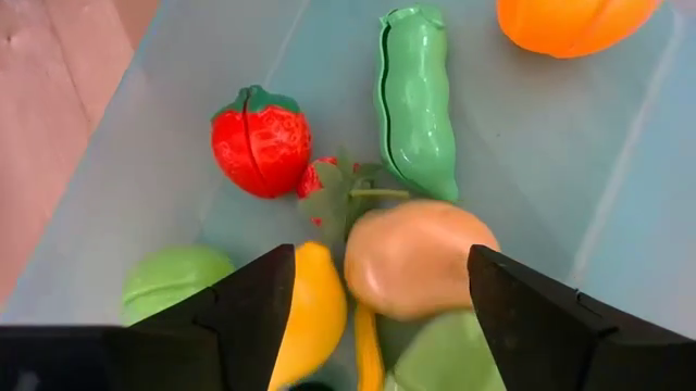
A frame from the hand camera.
Input: With x counting up from the image's left edge, would assigning the tan potato at <411, 240>'s x to the small red berry-like toy at <262, 136> by mistake give an x that is too large or too small?
Output: Too large
Input: Sweeping your eyes across this photo in one direction, from which side, right or left, should you start so that the tan potato at <411, 240> is seen before the small red berry-like toy at <262, 136>?
Output: Right
Input: Does a band rising from the image's bottom edge touch the green pod at <411, 93> before it touches the tan potato at <411, 240>?
Output: No
